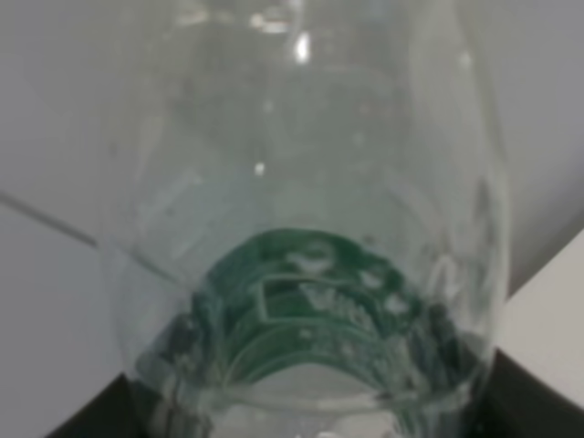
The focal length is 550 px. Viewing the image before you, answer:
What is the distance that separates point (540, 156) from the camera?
0.364 meters

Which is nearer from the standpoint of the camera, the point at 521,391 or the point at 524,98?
the point at 521,391

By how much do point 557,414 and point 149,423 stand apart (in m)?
0.060

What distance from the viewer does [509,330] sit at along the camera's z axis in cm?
33.5

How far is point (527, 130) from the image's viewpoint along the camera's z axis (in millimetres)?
354

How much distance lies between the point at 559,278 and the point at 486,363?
10.68 inches

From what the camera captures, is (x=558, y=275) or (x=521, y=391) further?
(x=558, y=275)

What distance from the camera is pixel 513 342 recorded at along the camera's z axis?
12.94 inches

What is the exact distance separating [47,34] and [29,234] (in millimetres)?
118

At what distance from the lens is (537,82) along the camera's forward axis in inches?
13.24

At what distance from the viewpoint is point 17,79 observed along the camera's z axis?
0.942 feet

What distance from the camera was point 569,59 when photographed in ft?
1.095

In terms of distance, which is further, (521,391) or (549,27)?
(549,27)

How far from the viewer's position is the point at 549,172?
370 mm

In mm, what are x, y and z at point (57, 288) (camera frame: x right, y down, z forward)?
(-150, 42, 351)

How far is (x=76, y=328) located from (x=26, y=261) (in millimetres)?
58

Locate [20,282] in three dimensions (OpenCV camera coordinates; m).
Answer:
(-0.169, 0.037, 0.342)

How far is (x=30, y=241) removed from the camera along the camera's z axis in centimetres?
33.2

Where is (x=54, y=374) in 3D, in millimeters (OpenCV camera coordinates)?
(-166, 104, 382)

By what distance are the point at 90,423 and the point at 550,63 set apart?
0.331 metres
